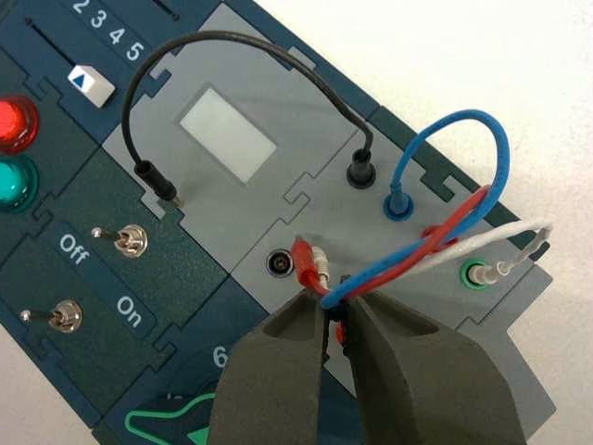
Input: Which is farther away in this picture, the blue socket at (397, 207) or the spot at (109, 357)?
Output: It would be the spot at (109, 357).
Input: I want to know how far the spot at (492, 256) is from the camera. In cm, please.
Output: The camera is 17.0 cm from the spot at (492, 256).
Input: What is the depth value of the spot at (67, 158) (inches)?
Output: The camera is 8.4 in from the spot at (67, 158).
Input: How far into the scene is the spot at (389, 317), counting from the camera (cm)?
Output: Estimated at 10.0 cm.
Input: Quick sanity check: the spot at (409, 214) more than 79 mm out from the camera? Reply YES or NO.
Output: YES
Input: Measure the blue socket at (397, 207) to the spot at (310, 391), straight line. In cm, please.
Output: It's about 11.7 cm.
